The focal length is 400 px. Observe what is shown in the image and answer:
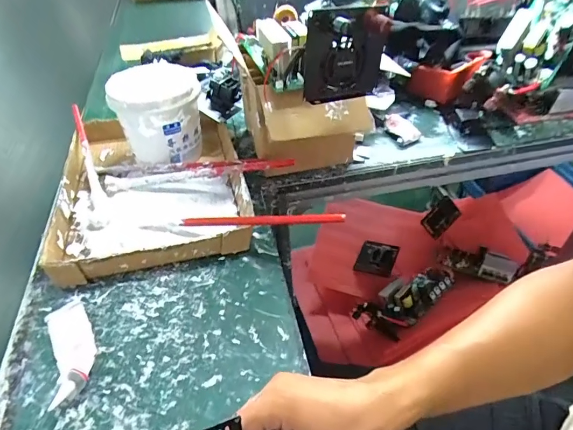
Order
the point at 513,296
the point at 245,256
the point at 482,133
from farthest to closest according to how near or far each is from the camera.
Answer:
the point at 482,133
the point at 245,256
the point at 513,296

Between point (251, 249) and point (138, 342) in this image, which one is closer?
point (138, 342)

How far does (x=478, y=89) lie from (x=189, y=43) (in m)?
0.638

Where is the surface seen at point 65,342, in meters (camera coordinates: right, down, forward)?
(-0.218, 0.126, 0.391)

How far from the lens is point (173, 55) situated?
0.816m

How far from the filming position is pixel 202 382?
366mm

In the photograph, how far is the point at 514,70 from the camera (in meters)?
0.622

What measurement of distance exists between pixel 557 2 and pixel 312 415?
2.305ft

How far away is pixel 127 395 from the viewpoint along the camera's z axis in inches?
14.11

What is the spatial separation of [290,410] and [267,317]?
148mm

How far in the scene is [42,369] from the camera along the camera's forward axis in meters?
0.379

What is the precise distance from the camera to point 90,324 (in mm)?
407

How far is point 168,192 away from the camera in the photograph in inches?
22.82

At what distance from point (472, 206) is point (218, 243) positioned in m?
0.883

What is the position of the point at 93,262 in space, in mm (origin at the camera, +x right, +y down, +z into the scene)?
(-213, 52, 436)

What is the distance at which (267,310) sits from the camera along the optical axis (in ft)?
1.386

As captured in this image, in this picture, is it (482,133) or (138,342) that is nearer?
(138,342)

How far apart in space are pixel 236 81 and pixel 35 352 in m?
0.506

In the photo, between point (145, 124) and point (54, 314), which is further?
point (145, 124)

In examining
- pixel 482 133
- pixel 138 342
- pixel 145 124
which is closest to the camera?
pixel 138 342

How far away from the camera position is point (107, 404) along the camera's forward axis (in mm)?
352

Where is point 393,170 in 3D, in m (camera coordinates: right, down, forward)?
(0.162, -0.068, 0.598)

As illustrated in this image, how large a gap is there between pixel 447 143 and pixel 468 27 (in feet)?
0.738
